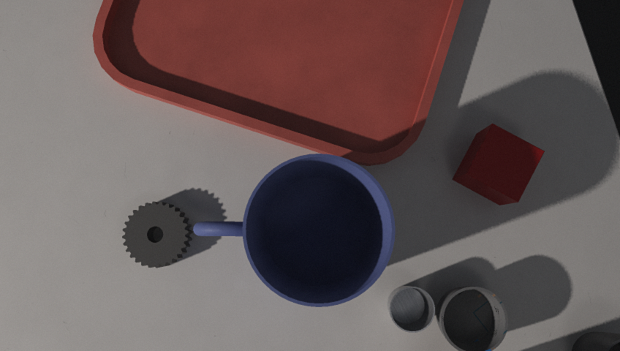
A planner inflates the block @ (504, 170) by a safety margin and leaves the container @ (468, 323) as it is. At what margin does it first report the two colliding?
68 mm

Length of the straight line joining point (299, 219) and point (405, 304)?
108 mm

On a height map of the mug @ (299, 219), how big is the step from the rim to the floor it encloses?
99 mm

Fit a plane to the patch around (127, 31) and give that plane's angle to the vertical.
90 deg

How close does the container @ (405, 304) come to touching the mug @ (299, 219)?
28 mm

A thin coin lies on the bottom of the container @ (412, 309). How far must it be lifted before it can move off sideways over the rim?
26 mm

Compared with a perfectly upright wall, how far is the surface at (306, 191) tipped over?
90 deg

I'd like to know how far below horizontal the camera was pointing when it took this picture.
84 deg

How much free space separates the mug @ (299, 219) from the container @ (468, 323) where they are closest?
62 mm

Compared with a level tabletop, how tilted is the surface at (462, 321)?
0 deg

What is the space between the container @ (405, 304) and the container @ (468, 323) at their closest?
4 mm

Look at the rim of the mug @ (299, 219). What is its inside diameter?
92 mm

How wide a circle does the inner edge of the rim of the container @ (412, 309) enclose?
32 mm

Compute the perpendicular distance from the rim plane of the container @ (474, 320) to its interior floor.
24 mm

